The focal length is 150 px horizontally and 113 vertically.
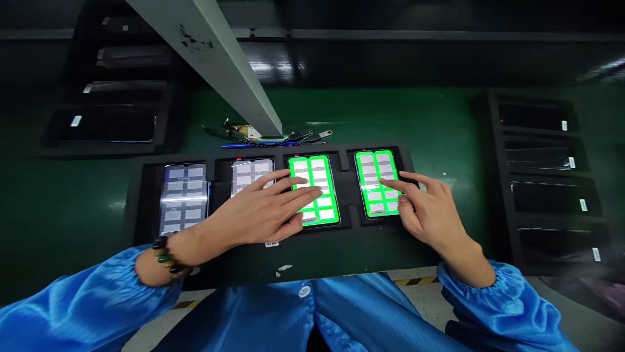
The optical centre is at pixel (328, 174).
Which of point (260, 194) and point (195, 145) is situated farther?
point (195, 145)

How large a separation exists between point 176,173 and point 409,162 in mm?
424

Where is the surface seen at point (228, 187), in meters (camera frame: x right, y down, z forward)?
(-0.178, 0.031, 0.270)

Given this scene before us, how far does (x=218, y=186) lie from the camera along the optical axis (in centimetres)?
27.3

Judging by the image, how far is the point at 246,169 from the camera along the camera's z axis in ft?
0.901

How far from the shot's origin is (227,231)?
7.17 inches

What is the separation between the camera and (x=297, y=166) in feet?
0.921

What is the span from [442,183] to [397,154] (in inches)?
3.96

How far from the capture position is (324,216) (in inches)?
10.41

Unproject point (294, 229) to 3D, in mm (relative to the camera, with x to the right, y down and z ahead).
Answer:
(-48, 101, 210)

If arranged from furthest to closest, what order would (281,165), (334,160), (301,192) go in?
(334,160) > (281,165) > (301,192)

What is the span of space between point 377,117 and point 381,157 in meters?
0.140

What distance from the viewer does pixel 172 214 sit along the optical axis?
0.256 meters

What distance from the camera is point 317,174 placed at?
11.09 inches

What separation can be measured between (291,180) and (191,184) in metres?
0.198

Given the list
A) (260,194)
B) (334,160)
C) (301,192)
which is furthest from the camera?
(334,160)

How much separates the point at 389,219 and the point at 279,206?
201mm

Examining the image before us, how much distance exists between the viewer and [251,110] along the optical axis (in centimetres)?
21.4

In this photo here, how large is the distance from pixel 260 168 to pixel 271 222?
0.137 meters

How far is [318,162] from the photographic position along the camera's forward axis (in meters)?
0.285

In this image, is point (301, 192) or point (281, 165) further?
point (281, 165)

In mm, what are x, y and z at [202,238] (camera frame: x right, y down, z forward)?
(-146, 98, 175)
